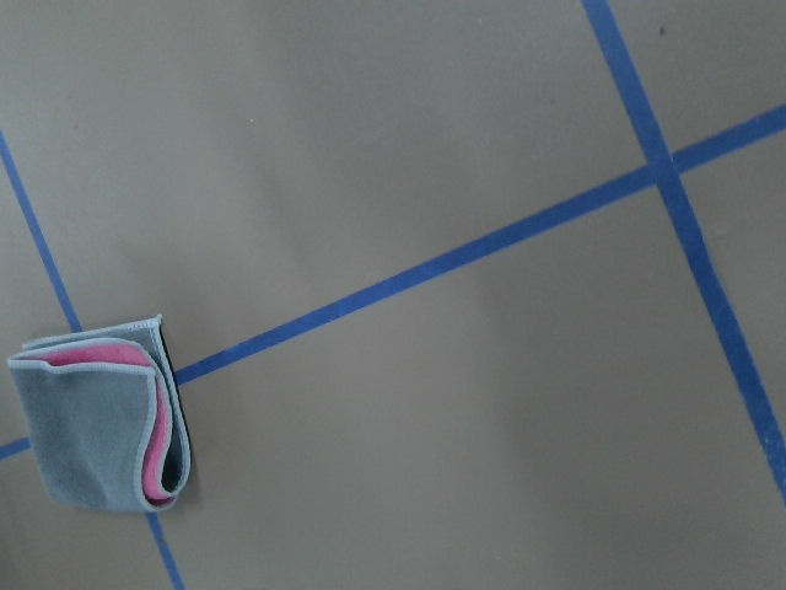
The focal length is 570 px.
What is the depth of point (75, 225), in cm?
40.8
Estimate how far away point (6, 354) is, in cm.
45.4
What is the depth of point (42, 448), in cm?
42.9
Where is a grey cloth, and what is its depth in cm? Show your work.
Location: (91, 412)
Opposite edges: (82, 332), (123, 510)
Span in pixels = √((123 - 82)² + (510 - 332)²) = 183 px
True span ≈ 13.2 cm
Distance = focal length · true span / span in pixels = 570 · 13.2 / 183 = 41.1 cm
